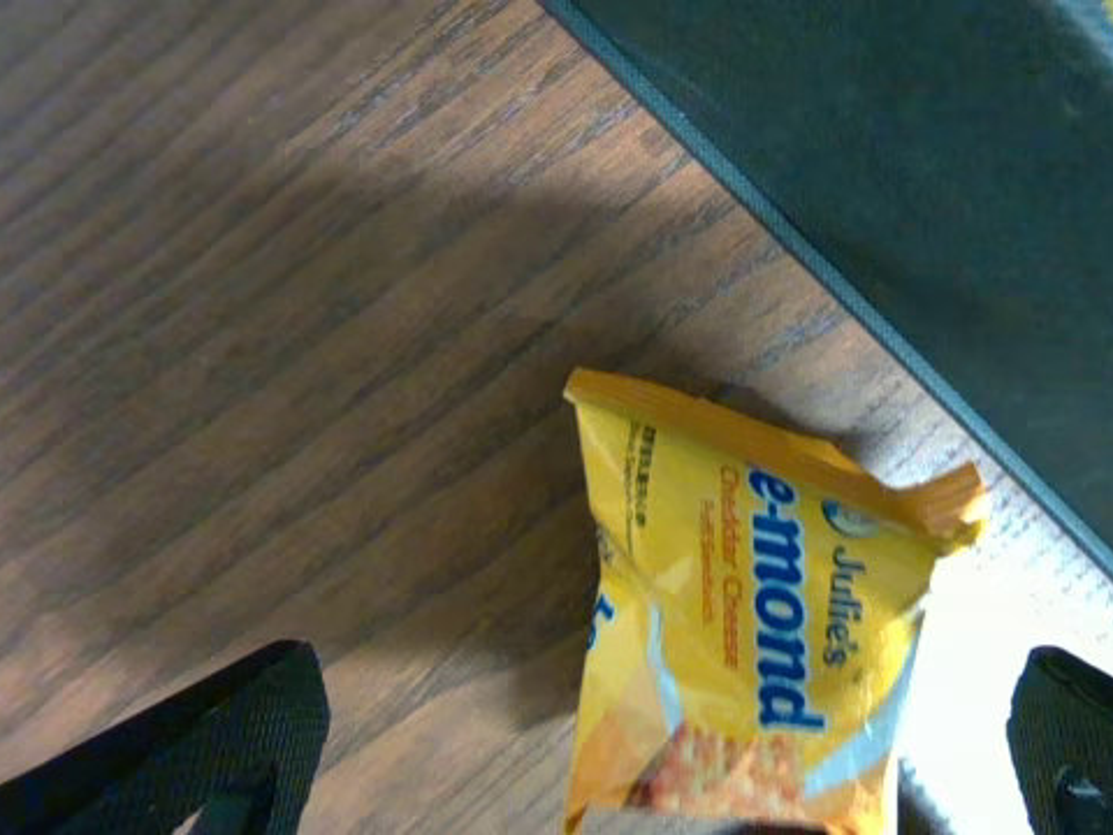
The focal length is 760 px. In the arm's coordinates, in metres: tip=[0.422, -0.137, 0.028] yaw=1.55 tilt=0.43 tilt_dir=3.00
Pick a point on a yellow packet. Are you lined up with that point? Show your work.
Yellow packet: pixel (766, 555)
Going straight down, the gripper lands at: (653, 674)
Offset right in the image ≈ 0.015 m
Offset up in the image ≈ 0.017 m
Image right, in the arm's axes = (cos(yaw), sin(yaw)) = (cos(1.55), sin(1.55)) = (0.021, 1.000)
Image up, in the arm's axes = (-sin(yaw), cos(yaw)) = (-1.000, 0.021)
Move = offset right × image right + offset up × image up = 0.015 × (0.021, 1.000) + 0.017 × (-1.000, 0.021) = (-0.017, 0.015) m
Goal = tip + move = (0.422, -0.137) + (-0.017, 0.015) = (0.405, -0.122) m
Distance to move = √((-0.017)² + 0.015²) = 0.023 m
Lined up (within 0.02 m)? 0.023 ≥ 0.02, so no
